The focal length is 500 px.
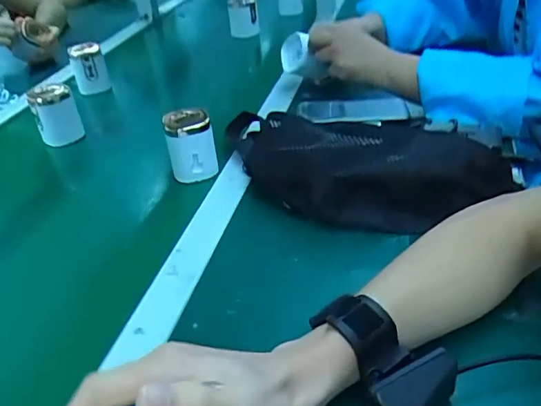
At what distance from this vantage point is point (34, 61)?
1.03m

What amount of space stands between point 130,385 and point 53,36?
3.026 feet

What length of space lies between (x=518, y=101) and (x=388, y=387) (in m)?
0.42

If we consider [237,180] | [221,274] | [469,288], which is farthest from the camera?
[237,180]

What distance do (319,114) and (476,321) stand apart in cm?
30.0

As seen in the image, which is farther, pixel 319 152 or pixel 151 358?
pixel 319 152

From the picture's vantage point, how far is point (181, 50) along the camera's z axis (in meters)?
1.26

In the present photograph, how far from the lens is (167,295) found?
0.45m

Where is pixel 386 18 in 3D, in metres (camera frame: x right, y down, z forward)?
(0.175, -0.278, 0.762)

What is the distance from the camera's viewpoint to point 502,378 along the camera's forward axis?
363 mm

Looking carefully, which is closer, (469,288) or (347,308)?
(347,308)

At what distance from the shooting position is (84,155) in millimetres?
746

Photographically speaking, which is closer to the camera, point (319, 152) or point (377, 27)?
point (319, 152)

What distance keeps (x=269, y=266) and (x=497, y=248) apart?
19.5 cm

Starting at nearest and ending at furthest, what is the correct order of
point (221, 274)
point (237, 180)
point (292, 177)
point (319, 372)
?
point (319, 372), point (221, 274), point (292, 177), point (237, 180)

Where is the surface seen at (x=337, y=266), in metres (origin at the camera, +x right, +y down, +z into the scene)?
(0.062, 0.058, 0.464)

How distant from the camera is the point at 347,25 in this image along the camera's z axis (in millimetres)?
746

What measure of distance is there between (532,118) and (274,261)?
1.141ft

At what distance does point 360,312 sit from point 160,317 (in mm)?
180

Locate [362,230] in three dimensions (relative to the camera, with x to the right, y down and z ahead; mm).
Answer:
(89, 26, 486)

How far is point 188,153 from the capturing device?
58.0cm

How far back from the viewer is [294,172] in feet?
1.72

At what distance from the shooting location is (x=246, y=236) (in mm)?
489
